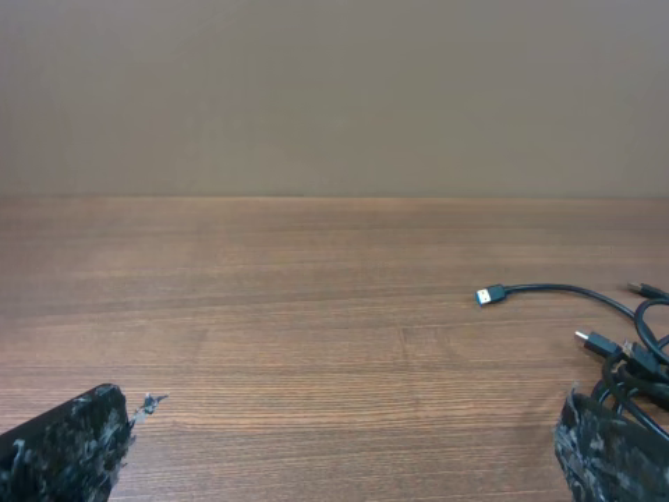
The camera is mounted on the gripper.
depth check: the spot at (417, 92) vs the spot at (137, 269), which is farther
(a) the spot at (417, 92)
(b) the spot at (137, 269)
a
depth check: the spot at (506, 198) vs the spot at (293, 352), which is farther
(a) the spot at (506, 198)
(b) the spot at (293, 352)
a
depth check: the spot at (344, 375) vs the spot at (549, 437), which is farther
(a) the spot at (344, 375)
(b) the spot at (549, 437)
a
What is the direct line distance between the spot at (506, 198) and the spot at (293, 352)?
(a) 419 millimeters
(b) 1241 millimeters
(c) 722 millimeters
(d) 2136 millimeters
a
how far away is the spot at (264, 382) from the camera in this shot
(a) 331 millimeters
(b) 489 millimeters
a
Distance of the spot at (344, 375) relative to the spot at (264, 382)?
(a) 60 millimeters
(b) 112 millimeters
a
